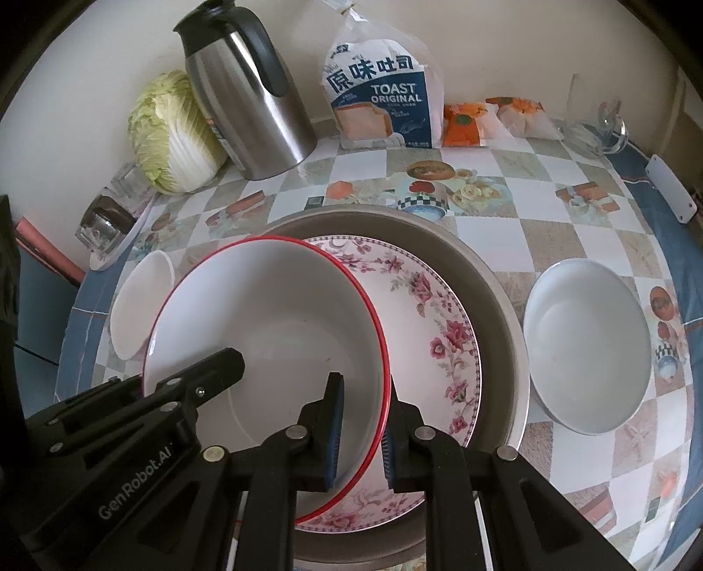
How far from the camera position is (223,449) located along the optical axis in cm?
6.4

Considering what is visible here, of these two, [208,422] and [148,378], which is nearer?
[148,378]

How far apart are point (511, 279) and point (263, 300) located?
0.612 ft

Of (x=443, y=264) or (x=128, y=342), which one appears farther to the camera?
(x=128, y=342)

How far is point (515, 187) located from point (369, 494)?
0.994ft

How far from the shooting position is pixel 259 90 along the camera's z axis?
221 mm

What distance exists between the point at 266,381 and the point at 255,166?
298mm

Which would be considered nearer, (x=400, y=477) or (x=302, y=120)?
(x=400, y=477)

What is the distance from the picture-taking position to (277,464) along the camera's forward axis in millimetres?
62

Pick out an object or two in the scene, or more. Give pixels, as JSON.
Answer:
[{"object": "shallower white bowl", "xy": [589, 338]}]

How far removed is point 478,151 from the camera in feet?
0.864

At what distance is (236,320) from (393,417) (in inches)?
3.94

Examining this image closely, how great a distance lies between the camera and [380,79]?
201mm

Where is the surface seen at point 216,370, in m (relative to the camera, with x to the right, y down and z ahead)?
(-0.067, 0.030, 0.115)

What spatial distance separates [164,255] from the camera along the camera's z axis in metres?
0.214

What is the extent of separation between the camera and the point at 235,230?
0.953 feet

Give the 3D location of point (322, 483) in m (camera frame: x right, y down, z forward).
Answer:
(-0.009, 0.048, 0.063)

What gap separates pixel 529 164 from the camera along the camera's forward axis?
24.1cm
